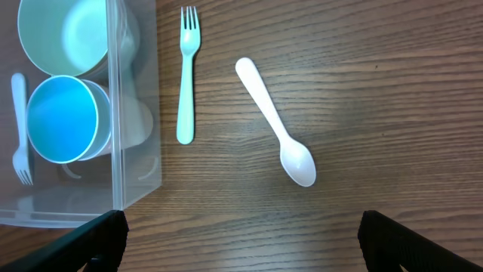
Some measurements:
Q: Which half, top or bottom, does the container at (79,189) occupy after the frame is given a three-quarter turn anticlockwise?
A: top
Q: Would a gripper entering from the right border of the photo reach the container at (79,189) sooner than one entering from the left border?
A: no
